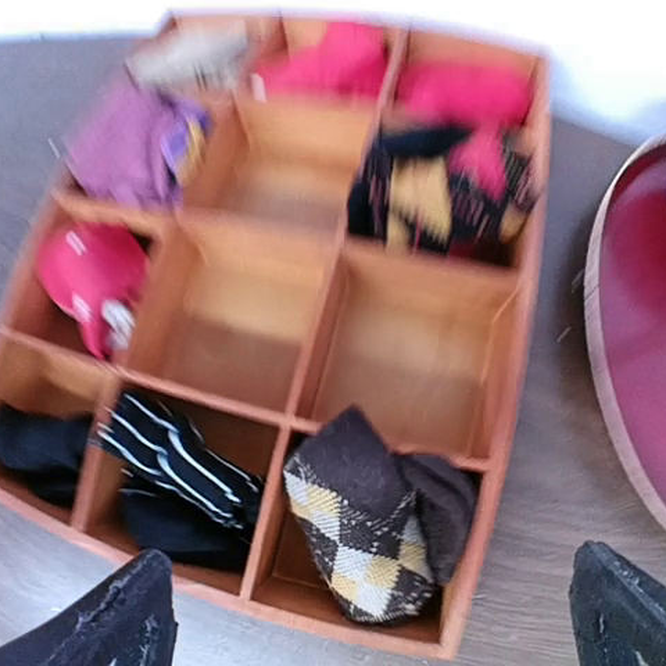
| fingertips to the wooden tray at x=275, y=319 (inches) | 7.3 |
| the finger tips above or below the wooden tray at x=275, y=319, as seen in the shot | below |
